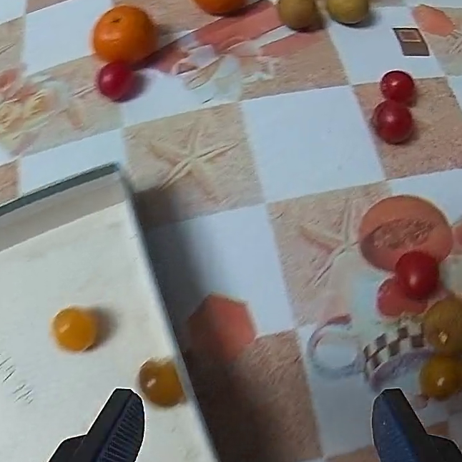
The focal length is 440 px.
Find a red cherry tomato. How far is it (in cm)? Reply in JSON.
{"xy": [418, 272], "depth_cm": 19.6}
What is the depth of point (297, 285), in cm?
21.2
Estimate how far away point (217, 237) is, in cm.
21.7
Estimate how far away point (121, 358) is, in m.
0.200
